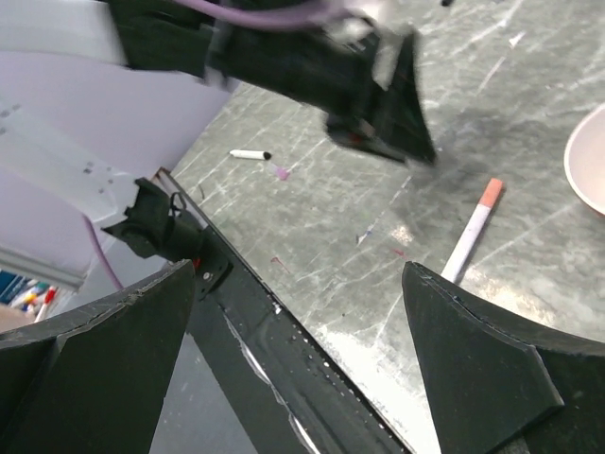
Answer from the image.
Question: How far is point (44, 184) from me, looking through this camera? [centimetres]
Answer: approx. 41.1 cm

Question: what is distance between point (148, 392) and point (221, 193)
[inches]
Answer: approx. 21.5 in

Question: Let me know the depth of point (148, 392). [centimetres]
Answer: approx. 10.9 cm

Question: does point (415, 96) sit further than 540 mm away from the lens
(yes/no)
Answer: no

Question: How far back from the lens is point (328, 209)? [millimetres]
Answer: approx. 478 mm

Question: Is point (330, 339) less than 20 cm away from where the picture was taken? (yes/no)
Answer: no

